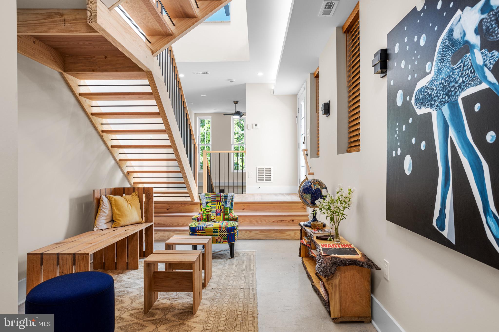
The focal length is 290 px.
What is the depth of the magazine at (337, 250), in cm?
245.5
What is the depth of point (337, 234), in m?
2.717
